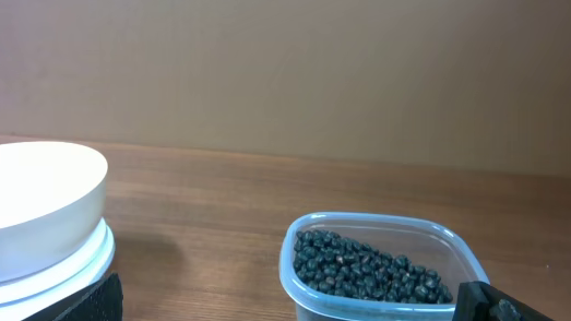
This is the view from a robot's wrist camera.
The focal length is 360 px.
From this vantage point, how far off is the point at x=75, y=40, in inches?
23.0 in.
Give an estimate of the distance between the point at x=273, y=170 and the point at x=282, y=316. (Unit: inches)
11.5 in.
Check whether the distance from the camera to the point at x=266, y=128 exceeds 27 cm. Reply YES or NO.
YES.
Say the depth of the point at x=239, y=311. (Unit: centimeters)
31.7 cm.
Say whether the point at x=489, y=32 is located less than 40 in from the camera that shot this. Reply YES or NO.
YES.
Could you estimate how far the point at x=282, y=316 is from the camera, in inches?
12.4 in.
